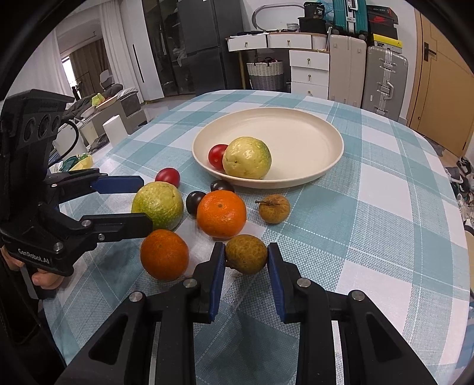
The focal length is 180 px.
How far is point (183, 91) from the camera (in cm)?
221.8
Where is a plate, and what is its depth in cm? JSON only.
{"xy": [305, 144], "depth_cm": 24.4}
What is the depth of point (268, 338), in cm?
10.3
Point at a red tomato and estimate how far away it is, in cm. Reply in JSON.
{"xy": [170, 175], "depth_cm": 19.3}
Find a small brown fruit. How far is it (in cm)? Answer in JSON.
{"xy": [246, 253], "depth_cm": 10.4}
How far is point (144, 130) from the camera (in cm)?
40.2
